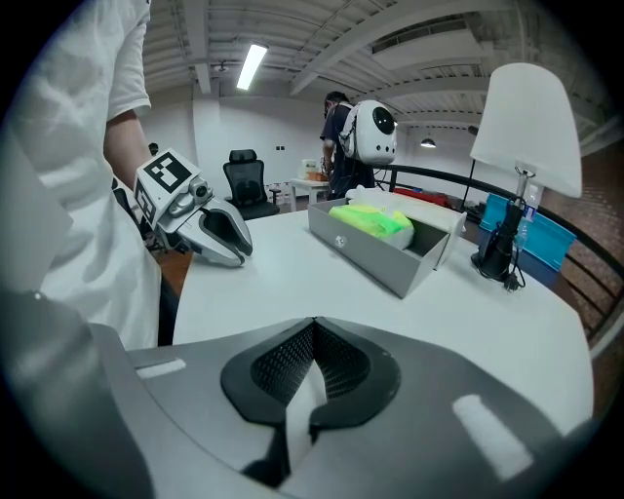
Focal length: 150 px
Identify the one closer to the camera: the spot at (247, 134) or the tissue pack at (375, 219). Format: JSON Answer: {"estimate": "tissue pack at (375, 219)"}
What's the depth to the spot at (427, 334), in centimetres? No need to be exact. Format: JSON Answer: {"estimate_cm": 12}
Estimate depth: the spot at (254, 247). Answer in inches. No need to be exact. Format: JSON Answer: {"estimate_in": 11}
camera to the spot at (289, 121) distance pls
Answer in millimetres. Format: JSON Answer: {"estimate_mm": 2883}
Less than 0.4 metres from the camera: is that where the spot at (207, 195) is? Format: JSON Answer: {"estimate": true}
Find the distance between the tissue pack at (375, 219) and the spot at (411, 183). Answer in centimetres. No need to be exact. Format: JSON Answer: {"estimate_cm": 463}
